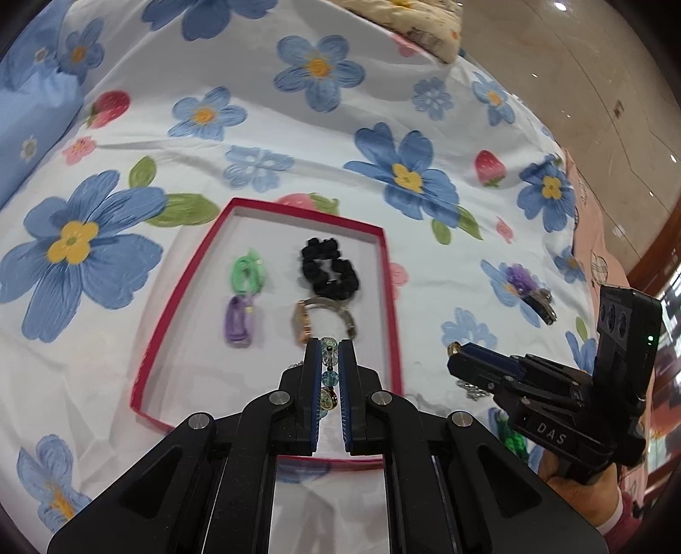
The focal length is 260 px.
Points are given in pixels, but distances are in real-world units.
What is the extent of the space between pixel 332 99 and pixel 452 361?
1.598ft

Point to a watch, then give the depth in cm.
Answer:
(305, 321), 23.4 cm

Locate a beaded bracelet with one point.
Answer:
[328, 371]

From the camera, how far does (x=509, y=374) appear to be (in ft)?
0.457

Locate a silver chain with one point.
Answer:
(470, 390)

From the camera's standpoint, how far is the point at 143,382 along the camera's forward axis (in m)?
0.158

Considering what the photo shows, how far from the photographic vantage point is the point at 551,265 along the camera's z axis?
0.555 meters

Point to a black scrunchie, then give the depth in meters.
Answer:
[328, 265], 0.301 meters

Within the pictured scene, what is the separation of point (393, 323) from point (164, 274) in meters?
0.244

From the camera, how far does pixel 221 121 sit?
0.385 m

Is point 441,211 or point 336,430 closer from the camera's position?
point 336,430

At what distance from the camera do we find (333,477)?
0.499 ft

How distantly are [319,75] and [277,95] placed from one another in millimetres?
89

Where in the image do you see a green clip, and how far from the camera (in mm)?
(248, 273), 269 mm

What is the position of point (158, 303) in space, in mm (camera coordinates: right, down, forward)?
(-169, 23, 222)

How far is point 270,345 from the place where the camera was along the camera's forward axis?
0.233 meters

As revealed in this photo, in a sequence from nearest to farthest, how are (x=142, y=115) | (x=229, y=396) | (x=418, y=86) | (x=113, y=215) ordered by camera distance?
1. (x=229, y=396)
2. (x=113, y=215)
3. (x=142, y=115)
4. (x=418, y=86)

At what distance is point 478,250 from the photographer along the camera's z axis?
463 mm

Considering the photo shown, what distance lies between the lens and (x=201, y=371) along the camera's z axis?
196mm

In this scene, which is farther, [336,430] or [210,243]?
[210,243]

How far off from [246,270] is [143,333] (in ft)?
0.417

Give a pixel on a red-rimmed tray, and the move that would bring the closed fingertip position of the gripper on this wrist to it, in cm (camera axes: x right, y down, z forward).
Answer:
(387, 273), offset (6.9, -4.3, 17.0)

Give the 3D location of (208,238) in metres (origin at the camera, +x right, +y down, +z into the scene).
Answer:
(-0.134, -0.048, 0.271)
